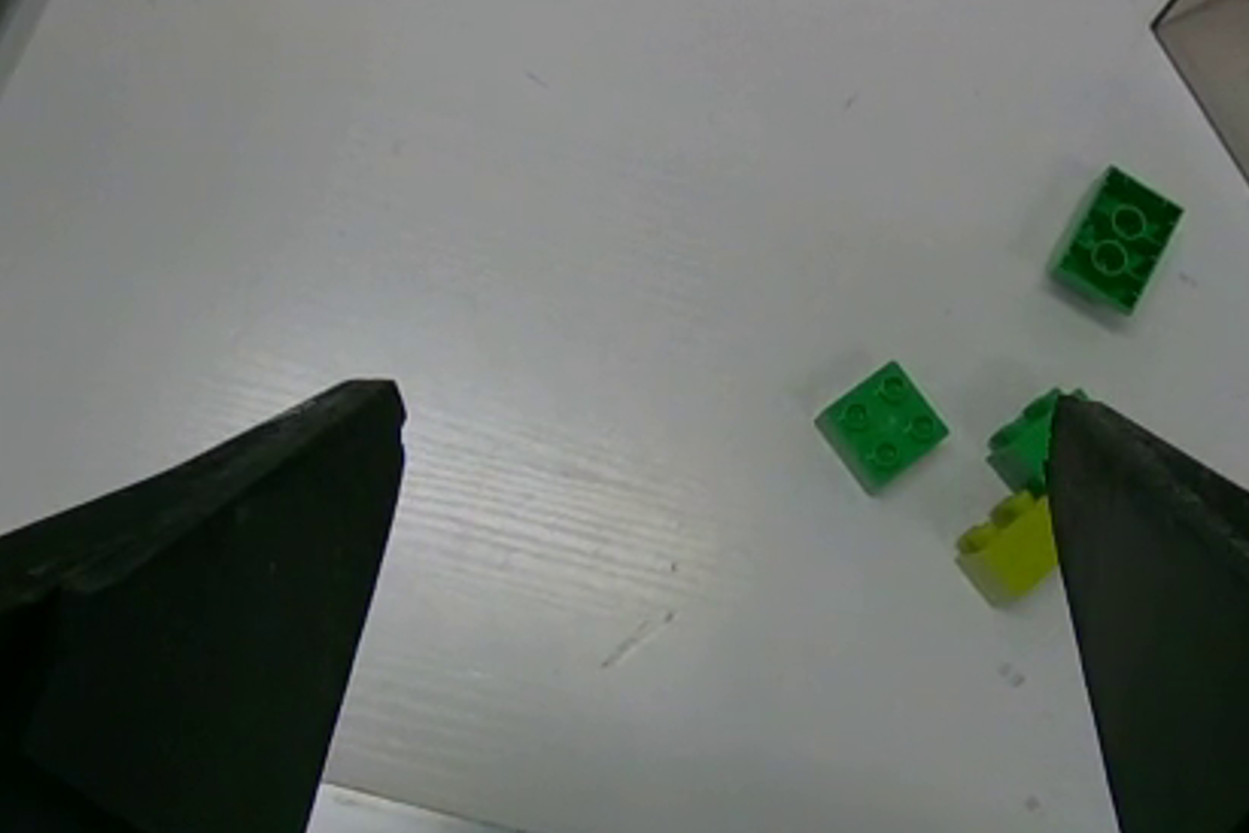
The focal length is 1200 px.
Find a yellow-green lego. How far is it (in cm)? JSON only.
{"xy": [1004, 554], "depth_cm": 38.0}
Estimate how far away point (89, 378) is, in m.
0.389
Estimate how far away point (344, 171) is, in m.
0.419
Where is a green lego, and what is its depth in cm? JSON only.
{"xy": [876, 427], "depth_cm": 39.7}
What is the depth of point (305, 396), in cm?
39.5
